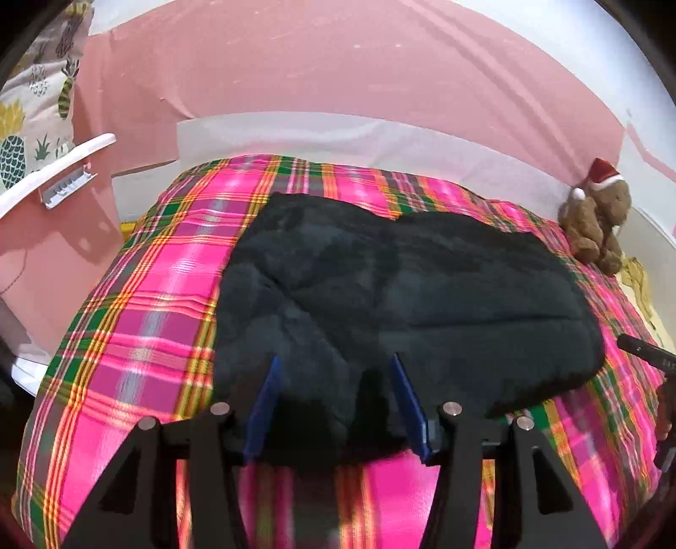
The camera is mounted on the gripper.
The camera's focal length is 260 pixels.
Input: From the camera, how far is the point at (431, 124) in cm?
Output: The point at (431, 124) sits about 59 cm away.
Input: is the point at (537, 191) further away than 40 cm from cam
Output: yes
Input: depth of the point at (327, 216)
(in cm)
Output: About 25 cm.
Input: distance camera the point at (466, 234)
(in cm)
Output: Looks like 26 cm.
Input: how far away is the point at (466, 234) from the point at (153, 461)
(in cm)
Output: It's about 31 cm.
Input: Which of these is closer to the viewer: the point at (153, 461) or the point at (438, 218)?
Output: It looks like the point at (153, 461) is nearer.
Input: Work out how far the point at (291, 169) is from the camera's viewpoint. (in cm)
Output: The depth is 58 cm.
